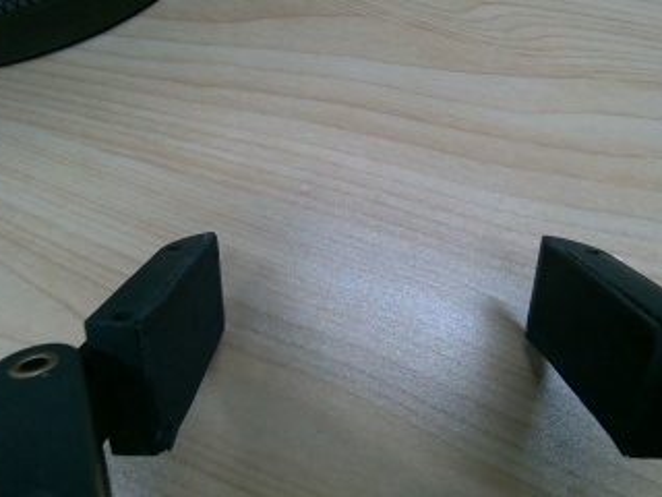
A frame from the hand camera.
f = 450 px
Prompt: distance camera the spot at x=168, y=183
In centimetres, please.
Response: 12.6 cm

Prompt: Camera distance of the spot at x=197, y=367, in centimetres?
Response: 7.8 cm

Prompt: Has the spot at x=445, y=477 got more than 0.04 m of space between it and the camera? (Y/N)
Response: Y

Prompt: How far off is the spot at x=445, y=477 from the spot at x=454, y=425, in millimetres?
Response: 10 mm

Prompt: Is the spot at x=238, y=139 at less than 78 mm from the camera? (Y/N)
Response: N

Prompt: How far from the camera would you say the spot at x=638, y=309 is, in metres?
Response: 0.066 m

